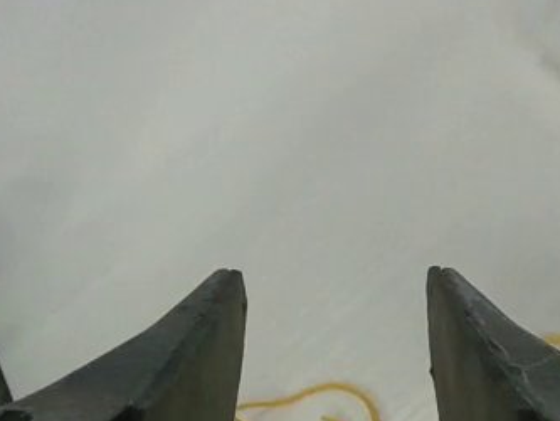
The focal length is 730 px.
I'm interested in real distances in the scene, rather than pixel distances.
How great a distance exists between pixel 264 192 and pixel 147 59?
12.3cm

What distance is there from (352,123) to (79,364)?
6.48 inches

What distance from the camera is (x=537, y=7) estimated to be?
274 mm

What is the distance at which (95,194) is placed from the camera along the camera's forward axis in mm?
379

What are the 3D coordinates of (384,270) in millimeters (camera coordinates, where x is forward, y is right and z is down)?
(292, 43, 24)

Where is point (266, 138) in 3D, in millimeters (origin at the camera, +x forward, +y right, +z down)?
(347, -6, -34)

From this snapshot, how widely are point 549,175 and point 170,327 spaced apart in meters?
0.21

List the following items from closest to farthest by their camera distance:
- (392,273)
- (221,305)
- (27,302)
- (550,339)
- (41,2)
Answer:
(221,305), (550,339), (392,273), (27,302), (41,2)

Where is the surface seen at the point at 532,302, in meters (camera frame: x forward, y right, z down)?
(0.262, 0.093, 0.034)

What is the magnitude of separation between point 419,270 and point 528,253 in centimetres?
4.3

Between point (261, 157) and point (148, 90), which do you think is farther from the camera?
point (148, 90)

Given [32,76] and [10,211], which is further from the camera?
[32,76]

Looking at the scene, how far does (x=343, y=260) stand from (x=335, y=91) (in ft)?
0.28

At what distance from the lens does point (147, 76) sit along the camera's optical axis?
40.0 cm

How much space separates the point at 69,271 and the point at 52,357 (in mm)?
42

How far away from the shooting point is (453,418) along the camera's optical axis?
102 millimetres

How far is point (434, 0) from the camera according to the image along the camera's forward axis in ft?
1.12

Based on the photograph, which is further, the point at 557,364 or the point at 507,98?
the point at 507,98

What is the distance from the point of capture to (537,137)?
0.29 metres

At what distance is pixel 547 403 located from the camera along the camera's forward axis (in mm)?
77

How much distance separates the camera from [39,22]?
46.1 centimetres

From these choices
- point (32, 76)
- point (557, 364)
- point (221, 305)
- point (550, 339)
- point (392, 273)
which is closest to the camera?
point (557, 364)

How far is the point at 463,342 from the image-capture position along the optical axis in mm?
100
